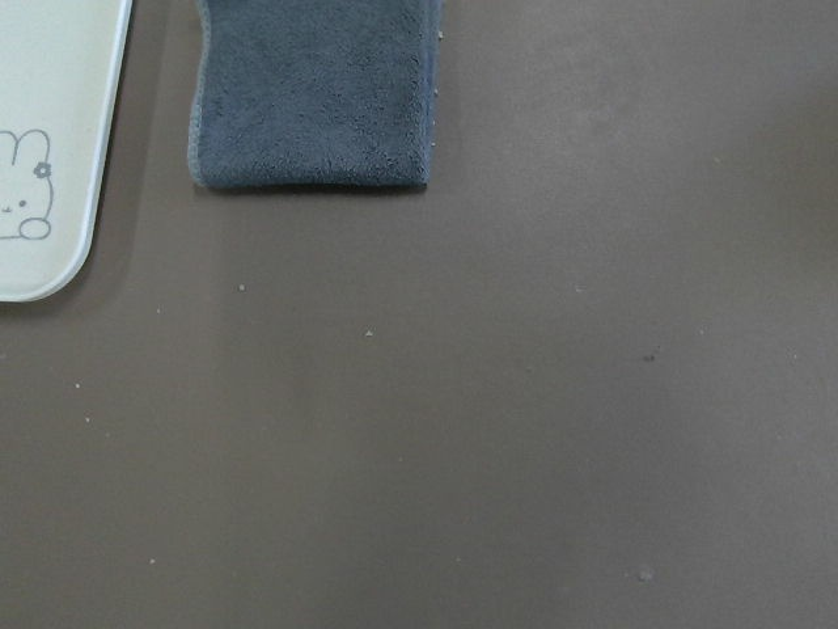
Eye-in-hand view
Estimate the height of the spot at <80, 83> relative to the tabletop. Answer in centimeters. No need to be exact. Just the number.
0
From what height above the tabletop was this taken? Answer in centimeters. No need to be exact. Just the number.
29
